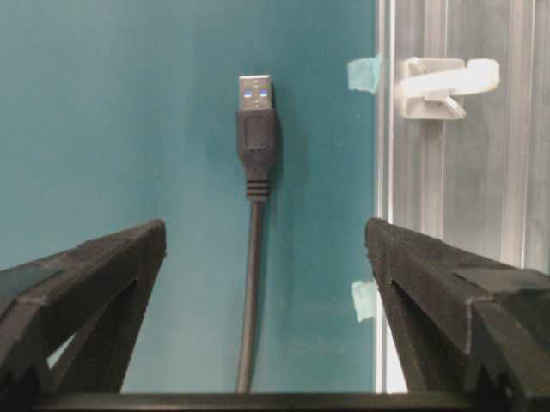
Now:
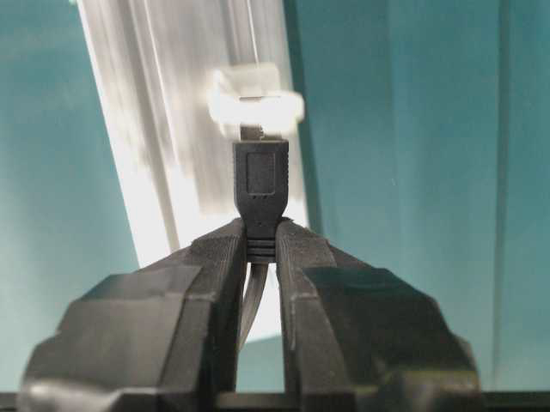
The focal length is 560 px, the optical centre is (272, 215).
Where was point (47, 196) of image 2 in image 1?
out of view
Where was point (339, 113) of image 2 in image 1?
out of view
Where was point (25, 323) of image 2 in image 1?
out of view
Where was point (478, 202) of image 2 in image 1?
out of view
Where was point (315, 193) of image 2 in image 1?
out of view
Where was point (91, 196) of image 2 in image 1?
out of view
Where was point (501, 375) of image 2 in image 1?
out of view
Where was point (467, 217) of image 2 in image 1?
out of view
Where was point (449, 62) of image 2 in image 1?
out of view
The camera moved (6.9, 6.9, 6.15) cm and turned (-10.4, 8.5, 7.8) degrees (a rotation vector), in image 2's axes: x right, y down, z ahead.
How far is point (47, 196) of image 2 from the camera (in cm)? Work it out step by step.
Same point in image 1: out of view, so can't triangulate
Estimated depth ≈ 19.8 cm
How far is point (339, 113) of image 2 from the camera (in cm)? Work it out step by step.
Same point in image 1: out of view, so can't triangulate
Estimated depth ≈ 20.8 cm
